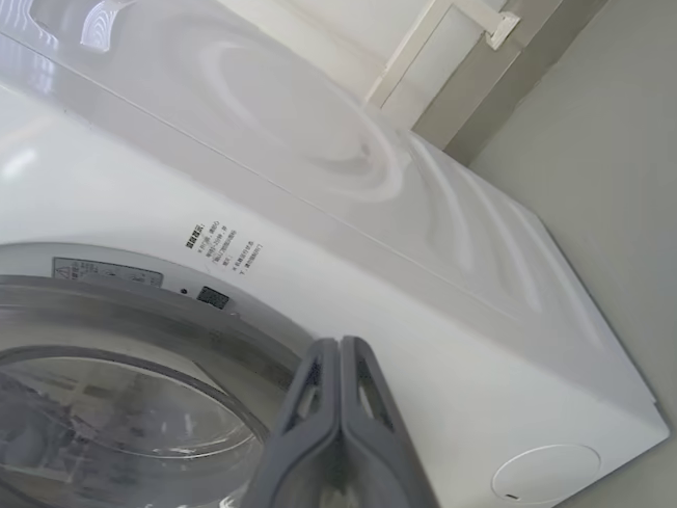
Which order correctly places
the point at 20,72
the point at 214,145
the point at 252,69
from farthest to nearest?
the point at 252,69, the point at 214,145, the point at 20,72

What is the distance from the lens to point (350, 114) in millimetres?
629

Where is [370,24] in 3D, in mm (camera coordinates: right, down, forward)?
(62, -471, 1066)

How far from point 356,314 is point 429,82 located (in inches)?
36.98

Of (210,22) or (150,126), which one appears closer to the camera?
(150,126)

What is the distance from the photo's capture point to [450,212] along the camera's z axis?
0.561 m

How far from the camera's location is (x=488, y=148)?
1.071 m

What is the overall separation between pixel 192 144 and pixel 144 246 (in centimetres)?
8.1

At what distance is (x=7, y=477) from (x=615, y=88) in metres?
0.961

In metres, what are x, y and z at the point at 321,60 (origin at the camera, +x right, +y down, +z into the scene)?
(-0.039, -0.409, 1.097)

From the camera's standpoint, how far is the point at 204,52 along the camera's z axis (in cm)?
50.3

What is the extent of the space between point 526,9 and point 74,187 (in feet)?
3.267

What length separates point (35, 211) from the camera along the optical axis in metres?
0.314

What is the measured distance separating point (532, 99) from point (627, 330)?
568 mm

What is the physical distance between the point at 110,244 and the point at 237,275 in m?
0.083

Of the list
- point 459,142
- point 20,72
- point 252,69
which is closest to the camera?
point 20,72

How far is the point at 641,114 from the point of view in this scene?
2.430 ft

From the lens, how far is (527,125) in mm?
983

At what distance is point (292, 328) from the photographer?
368 mm

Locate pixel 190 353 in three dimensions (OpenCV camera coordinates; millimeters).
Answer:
(-103, 68, 349)

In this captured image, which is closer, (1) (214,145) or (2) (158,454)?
(1) (214,145)

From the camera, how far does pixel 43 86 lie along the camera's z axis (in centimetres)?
30.3

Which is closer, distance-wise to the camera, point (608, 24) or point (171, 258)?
point (171, 258)
